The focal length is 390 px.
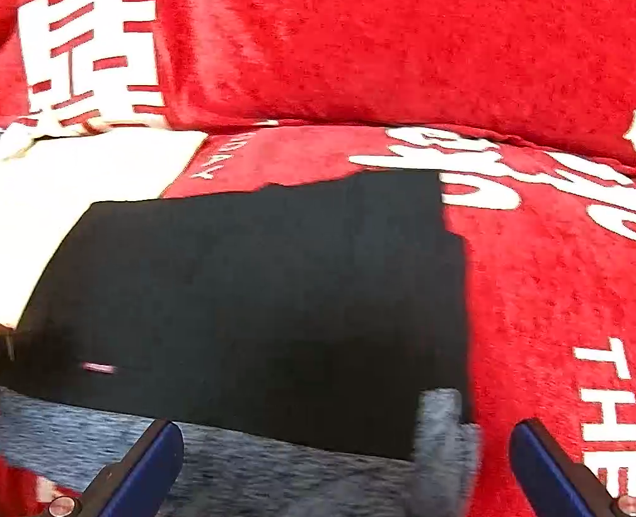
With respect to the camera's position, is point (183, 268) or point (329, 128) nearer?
point (183, 268)

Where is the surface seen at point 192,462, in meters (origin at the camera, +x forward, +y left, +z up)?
(0.128, 0.050, -0.076)

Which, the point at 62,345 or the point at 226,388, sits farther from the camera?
the point at 62,345

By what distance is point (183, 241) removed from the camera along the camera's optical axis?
0.686 ft

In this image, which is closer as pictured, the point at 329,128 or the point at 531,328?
the point at 531,328

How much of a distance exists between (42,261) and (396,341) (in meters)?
0.38

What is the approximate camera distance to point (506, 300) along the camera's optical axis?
230 millimetres

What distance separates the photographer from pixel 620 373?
0.18 m

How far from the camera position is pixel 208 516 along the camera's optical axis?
0.388 ft

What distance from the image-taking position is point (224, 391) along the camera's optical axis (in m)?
0.14

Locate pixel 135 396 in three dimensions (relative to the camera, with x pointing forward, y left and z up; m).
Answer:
(0.145, 0.079, -0.056)

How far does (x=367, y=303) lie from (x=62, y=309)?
0.18 metres

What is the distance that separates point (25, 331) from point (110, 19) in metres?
0.51

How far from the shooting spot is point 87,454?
0.13 meters

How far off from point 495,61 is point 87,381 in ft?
1.49

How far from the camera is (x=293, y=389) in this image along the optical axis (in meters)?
0.14

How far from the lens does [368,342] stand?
15.1 cm
